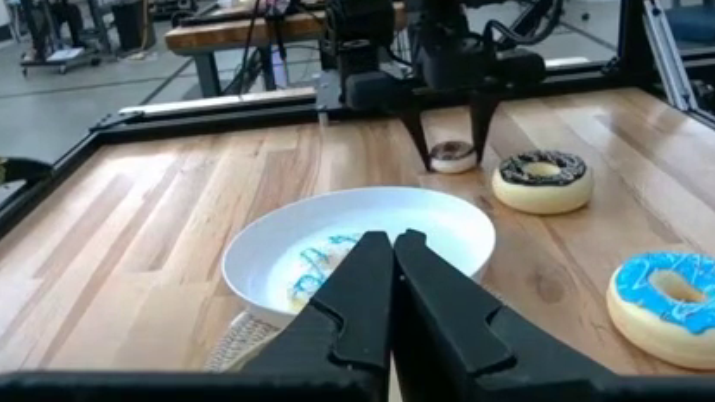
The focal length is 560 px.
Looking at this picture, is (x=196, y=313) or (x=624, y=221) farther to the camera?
(x=624, y=221)

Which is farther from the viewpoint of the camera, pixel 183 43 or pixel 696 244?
pixel 183 43

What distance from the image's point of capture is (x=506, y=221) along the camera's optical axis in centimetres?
46.9

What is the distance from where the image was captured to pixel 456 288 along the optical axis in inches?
3.13

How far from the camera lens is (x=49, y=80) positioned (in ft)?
13.795

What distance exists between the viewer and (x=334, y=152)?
650 mm

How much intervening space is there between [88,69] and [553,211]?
4660mm

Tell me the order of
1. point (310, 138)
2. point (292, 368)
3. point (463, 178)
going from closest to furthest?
point (292, 368) < point (463, 178) < point (310, 138)

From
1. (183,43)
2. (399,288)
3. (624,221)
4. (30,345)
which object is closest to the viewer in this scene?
(399,288)

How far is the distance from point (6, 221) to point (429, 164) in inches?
17.16

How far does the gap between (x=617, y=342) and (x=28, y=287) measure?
44.2cm

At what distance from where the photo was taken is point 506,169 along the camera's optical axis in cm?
49.5

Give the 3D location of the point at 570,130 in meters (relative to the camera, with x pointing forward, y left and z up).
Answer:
(0.630, -0.240, 0.080)

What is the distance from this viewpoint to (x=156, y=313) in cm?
40.7

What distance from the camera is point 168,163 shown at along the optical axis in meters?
0.683

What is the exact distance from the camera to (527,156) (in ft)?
1.677

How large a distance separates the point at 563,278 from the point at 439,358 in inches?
13.73

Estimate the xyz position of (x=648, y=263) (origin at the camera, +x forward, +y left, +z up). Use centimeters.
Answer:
(34.9, -17.9, -3.8)

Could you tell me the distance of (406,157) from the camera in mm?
615

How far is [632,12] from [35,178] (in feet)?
2.494

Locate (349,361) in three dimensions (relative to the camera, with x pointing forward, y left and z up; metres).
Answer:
(0.061, 0.001, -0.017)

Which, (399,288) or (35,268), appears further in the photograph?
(35,268)

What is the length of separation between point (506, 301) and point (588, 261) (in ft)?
0.251
